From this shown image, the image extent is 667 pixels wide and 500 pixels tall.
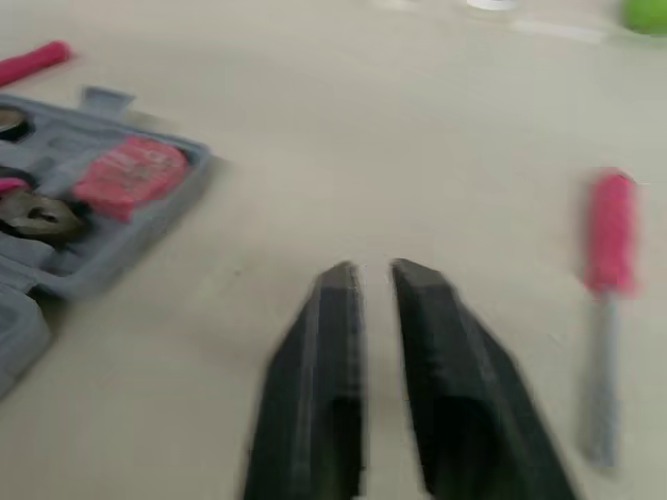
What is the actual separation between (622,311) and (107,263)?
0.840 feet

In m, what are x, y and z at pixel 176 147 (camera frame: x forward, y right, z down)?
(0.275, -0.105, -0.069)

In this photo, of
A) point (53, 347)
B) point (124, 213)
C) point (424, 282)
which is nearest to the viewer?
point (424, 282)

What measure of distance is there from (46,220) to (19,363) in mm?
85

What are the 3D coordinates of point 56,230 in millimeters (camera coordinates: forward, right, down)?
(211, -143, -10)

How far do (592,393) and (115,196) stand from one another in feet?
0.834

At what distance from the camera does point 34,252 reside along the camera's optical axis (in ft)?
0.650

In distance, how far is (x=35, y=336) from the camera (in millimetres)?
173

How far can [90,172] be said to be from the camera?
243 millimetres

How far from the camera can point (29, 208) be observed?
221 mm

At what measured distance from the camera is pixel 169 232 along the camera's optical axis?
0.789ft

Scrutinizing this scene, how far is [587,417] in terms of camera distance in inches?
6.40

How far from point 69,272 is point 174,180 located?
7.9cm

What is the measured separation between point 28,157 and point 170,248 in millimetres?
127

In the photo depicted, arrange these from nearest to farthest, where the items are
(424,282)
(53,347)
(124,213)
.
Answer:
(424,282) < (53,347) < (124,213)

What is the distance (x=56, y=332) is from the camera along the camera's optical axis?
0.610 ft

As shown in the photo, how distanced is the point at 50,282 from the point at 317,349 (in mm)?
170

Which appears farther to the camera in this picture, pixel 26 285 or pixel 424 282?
pixel 26 285

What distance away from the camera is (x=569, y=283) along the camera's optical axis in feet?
0.700

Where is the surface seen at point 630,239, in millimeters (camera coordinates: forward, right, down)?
(229, 168, -6)

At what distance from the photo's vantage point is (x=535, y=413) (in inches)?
2.44

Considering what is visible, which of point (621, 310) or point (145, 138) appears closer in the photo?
point (621, 310)

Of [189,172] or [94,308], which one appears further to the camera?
[189,172]
